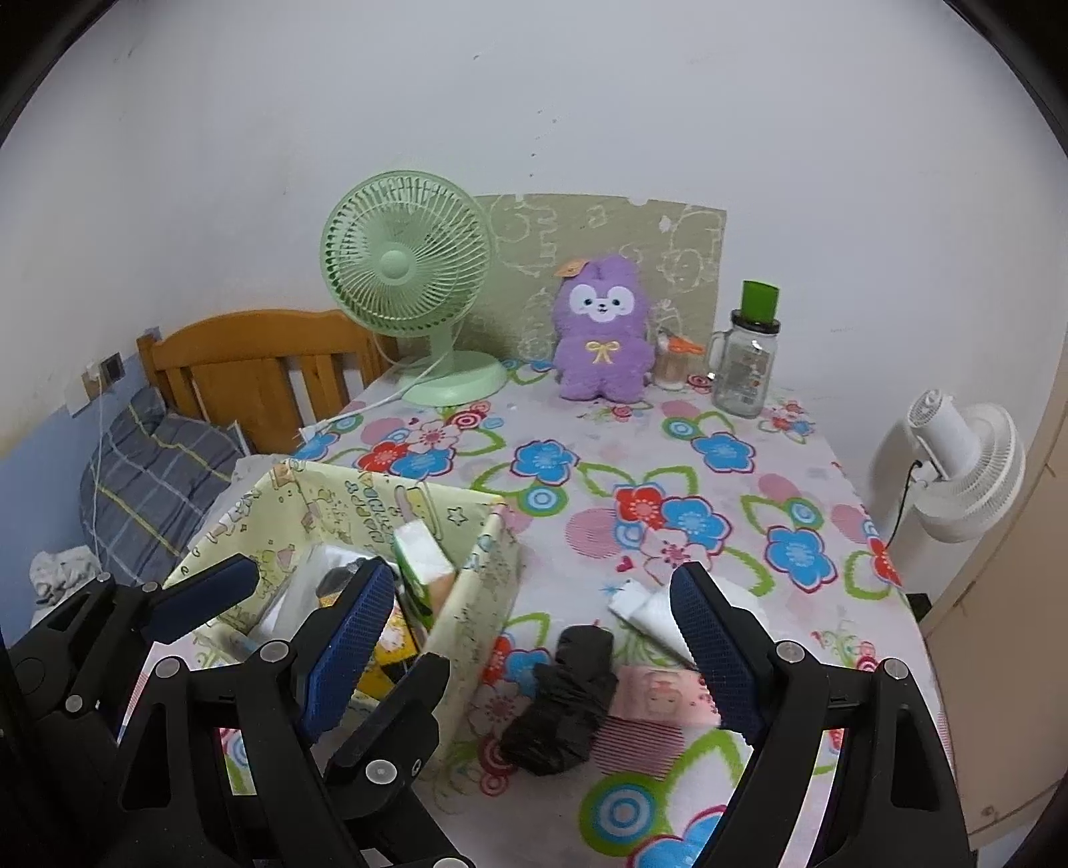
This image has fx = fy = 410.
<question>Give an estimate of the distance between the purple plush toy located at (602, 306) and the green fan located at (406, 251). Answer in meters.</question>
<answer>0.274m</answer>
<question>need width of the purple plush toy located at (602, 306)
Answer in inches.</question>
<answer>4.9in</answer>
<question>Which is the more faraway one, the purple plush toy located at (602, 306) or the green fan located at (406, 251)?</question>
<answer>The purple plush toy</answer>
